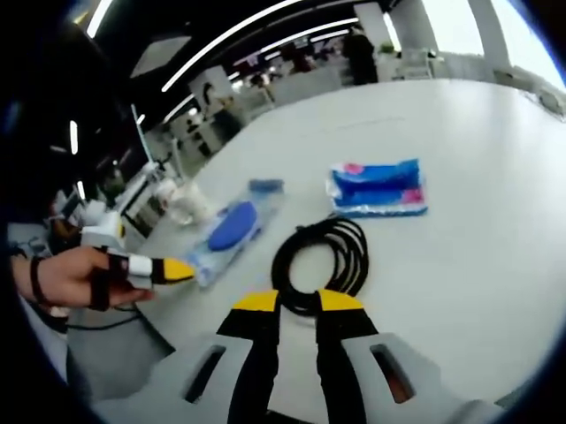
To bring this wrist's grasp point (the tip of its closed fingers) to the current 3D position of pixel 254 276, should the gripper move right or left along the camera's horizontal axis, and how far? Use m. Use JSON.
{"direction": "left", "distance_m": 0.058}

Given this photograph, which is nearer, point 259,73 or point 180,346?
point 180,346

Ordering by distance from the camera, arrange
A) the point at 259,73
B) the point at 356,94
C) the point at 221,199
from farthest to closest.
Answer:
the point at 259,73, the point at 356,94, the point at 221,199

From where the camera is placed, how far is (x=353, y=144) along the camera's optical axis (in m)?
0.367

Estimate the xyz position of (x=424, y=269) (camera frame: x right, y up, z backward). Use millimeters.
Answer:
(130, -61, -143)

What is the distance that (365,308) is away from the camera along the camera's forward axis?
0.477 ft

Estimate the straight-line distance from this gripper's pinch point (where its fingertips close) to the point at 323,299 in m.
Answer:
0.040

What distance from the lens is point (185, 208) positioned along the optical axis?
0.344 meters

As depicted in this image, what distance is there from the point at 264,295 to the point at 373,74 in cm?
300.7

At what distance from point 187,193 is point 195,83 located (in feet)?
14.153

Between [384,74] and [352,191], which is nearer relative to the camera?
[352,191]

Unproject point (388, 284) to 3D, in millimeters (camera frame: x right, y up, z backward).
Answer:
(93, -74, -152)

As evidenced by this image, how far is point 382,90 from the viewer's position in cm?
63.1

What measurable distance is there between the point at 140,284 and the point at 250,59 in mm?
3871

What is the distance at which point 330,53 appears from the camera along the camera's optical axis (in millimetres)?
2220

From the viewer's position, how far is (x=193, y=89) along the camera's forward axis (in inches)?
124.37

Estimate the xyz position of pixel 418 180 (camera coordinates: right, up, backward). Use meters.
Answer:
(0.166, 0.036, -0.202)

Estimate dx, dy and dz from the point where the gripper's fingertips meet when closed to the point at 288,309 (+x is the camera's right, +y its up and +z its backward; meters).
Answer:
(-0.014, -0.050, -0.047)

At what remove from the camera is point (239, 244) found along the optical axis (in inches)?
10.57

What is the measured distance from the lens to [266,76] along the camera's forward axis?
2.688 meters

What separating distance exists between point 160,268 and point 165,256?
0.643 feet

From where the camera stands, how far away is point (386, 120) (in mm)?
394

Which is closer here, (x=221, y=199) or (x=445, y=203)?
(x=445, y=203)

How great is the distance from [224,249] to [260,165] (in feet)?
0.857

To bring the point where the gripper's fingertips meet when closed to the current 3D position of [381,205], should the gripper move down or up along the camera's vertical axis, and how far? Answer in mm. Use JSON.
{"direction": "up", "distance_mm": 59}

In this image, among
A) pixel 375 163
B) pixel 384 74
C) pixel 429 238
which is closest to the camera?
pixel 429 238

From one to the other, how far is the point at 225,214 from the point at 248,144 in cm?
43.0
